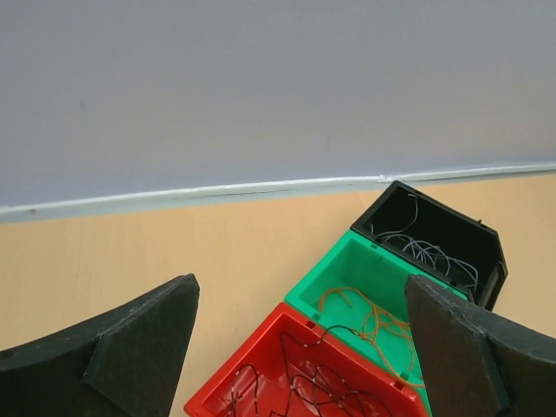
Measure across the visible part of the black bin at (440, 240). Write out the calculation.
Physical span ≈ 18.0 cm
Opposite edges: (375, 201), (504, 278)
Span in the image = √((504 − 375)² + (278 − 201)²) = 150 px
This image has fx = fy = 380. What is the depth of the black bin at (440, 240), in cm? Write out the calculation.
Depth = focal length × physical span ÷ span in the image = 380 × 18.0 ÷ 150 = 45.6 cm
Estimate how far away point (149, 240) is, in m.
0.468
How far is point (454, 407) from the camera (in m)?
0.100
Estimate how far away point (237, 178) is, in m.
0.558
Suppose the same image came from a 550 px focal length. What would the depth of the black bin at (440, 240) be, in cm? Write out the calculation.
Depth = focal length × physical span ÷ span in the image = 550 × 18.0 ÷ 150 = 66.0 cm
